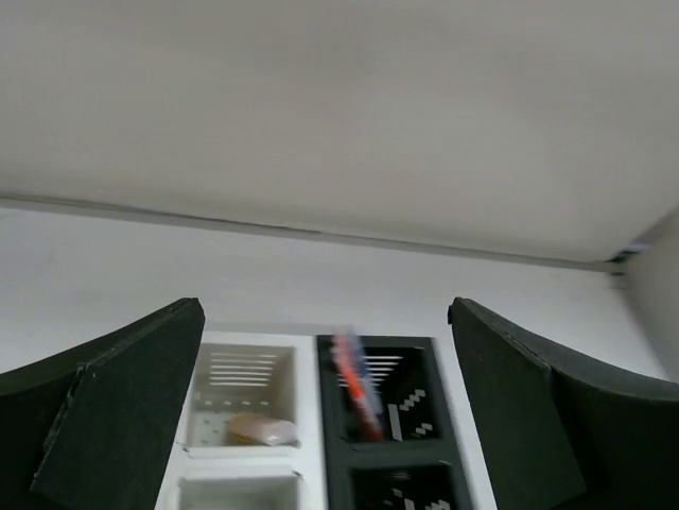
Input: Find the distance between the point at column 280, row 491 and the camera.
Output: The distance between the lens and the point at column 280, row 491 is 29.4 cm.
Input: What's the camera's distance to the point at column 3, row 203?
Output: Along the camera's viewing axis, the point at column 3, row 203 is 48.3 cm out.
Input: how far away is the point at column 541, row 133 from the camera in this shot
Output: The scene depth at the point at column 541, row 133 is 48.5 cm.
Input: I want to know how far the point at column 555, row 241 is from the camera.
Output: In this image, the depth of the point at column 555, row 241 is roughly 65.6 cm.
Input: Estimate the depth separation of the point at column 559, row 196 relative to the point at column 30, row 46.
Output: The extra depth of the point at column 559, row 196 over the point at column 30, row 46 is 19.9 cm.
